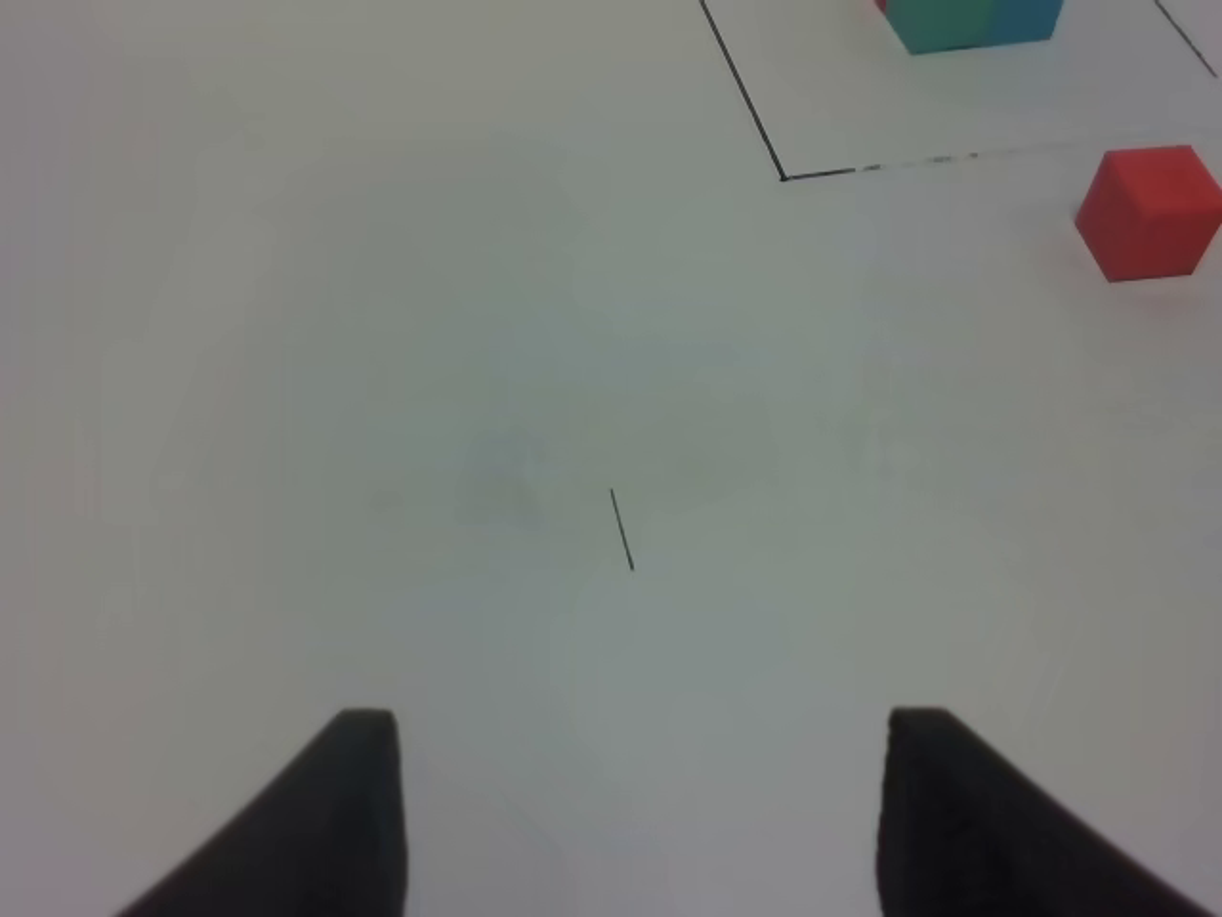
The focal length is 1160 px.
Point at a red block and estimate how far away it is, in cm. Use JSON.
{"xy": [1152, 211], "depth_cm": 47.4}
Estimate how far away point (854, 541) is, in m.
0.416
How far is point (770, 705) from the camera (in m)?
0.379
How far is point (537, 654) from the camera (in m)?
0.389
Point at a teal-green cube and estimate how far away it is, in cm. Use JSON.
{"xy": [927, 27], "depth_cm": 59.4}
